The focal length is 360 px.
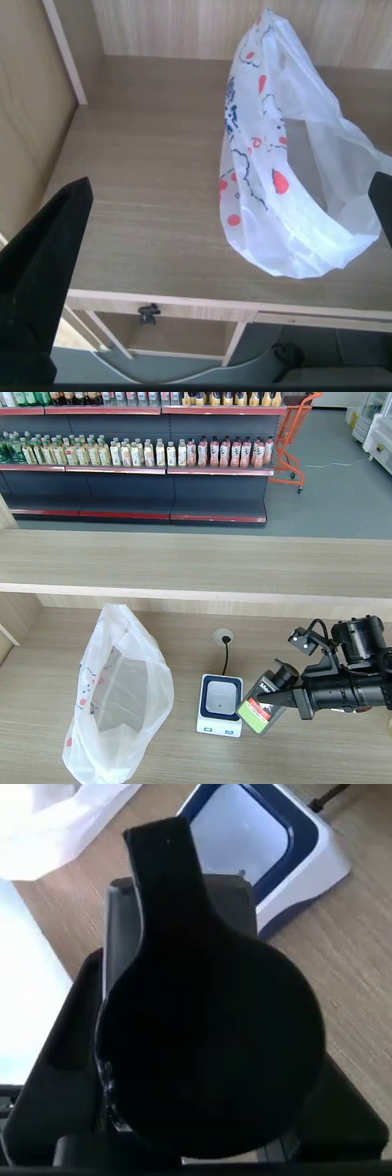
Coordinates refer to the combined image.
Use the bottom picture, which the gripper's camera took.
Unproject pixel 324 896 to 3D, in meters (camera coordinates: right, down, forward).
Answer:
(0.084, -0.056, 0.257)

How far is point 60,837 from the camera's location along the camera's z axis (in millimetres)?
304

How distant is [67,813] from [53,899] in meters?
0.125

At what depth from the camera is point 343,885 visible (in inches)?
9.92

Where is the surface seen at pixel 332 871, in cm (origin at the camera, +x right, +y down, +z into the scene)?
(8.1, -6.5, 23.2)

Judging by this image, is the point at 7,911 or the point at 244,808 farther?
the point at 7,911

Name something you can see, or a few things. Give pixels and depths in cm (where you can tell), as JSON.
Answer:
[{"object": "scanner", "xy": [259, 835], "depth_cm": 20.9}, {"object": "black cap", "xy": [208, 1029]}]

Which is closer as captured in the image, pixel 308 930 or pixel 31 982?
pixel 308 930

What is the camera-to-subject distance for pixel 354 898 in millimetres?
248

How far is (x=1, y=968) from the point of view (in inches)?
60.45

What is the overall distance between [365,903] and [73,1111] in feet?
0.757

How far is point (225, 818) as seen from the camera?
8.61 inches

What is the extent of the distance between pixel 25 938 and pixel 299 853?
1510 millimetres

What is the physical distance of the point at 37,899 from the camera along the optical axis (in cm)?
38.3

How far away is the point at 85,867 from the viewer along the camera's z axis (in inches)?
13.95

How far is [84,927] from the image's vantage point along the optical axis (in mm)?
349

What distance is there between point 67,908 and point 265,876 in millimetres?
228

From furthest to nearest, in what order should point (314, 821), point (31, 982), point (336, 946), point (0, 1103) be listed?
point (31, 982)
point (0, 1103)
point (336, 946)
point (314, 821)
